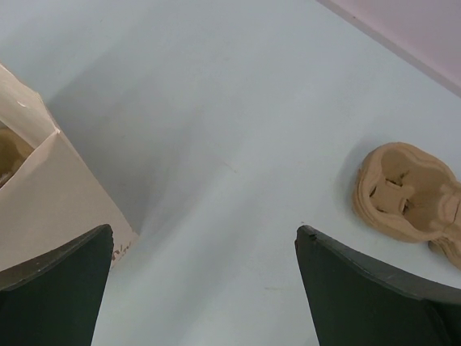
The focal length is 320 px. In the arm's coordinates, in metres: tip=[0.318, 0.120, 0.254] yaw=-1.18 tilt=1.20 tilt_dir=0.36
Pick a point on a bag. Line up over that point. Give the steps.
Bag: pixel (23, 194)
Where the gripper would land: (190, 270)
Offset right in the picture ≈ -0.077 m
Offset up in the picture ≈ 0.012 m
Picture right, in the arm's axes = (cos(yaw), sin(yaw)) = (cos(-1.18), sin(-1.18)) = (0.381, -0.925)
Picture up, in the arm's axes = (-sin(yaw), cos(yaw)) = (0.925, 0.381)
Move = offset right × picture right + offset up × picture up = -0.077 × (0.381, -0.925) + 0.012 × (0.925, 0.381) = (-0.018, 0.076) m
New position = tip + move = (0.318, 0.120) + (-0.018, 0.076) = (0.300, 0.196) m
Distance to move = √((-0.018)² + 0.076²) = 0.078 m
Lined up already (within 0.02 m)? 0.078 ≥ 0.02, so no
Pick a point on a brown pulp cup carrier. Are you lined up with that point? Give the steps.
Brown pulp cup carrier: pixel (408, 191)
Where the gripper would land: (190, 270)
Offset right in the picture ≈ 0.269 m
Offset up in the picture ≈ 0.095 m
Picture right, in the arm's axes = (cos(yaw), sin(yaw)) = (cos(-1.18), sin(-1.18)) = (0.381, -0.925)
Picture up, in the arm's axes = (-sin(yaw), cos(yaw)) = (0.925, 0.381)
Move = offset right × picture right + offset up × picture up = 0.269 × (0.381, -0.925) + 0.095 × (0.925, 0.381) = (0.190, -0.213) m
New position = tip + move = (0.318, 0.120) + (0.190, -0.213) = (0.508, -0.093) m
Distance to move = √(0.190² + (-0.213)²) = 0.285 m
Lined up (within 0.02 m)? 0.285 ≥ 0.02, so no
